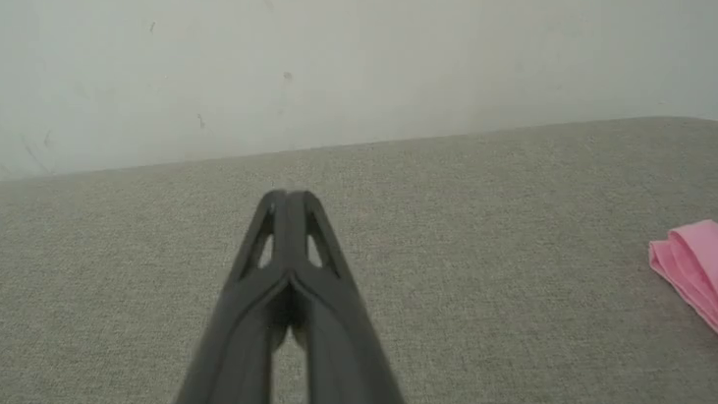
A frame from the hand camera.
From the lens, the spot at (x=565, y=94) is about 59.0cm away.
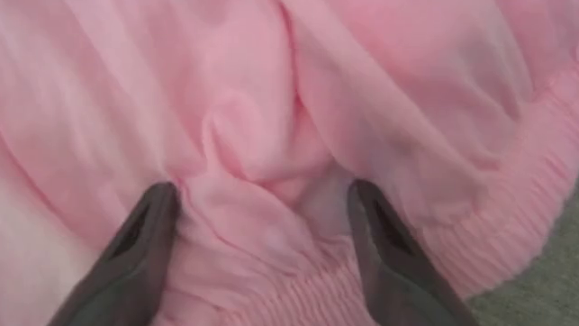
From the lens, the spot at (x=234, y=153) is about 9.8cm away.
